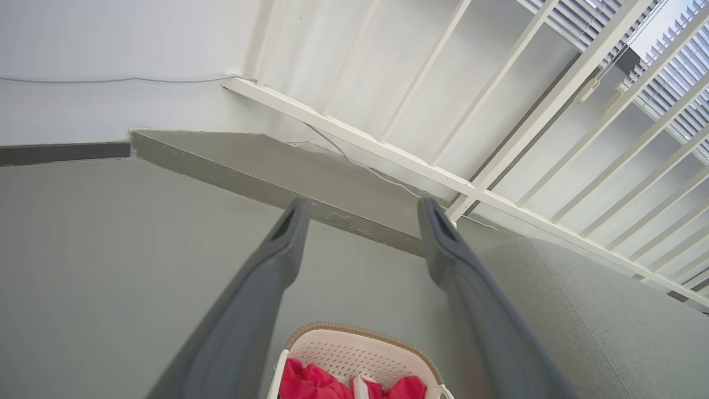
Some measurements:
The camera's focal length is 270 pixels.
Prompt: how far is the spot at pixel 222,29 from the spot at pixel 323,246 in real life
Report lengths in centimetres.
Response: about 59.2 cm

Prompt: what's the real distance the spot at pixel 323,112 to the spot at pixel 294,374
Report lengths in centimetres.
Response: about 61.8 cm

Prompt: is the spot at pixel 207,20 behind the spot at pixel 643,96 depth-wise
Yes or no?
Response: no

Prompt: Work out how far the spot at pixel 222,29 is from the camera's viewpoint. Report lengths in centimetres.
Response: about 61.9 cm

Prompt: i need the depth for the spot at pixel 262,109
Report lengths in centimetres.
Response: about 85.3 cm

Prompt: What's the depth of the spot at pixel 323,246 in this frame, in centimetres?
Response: about 74.9 cm

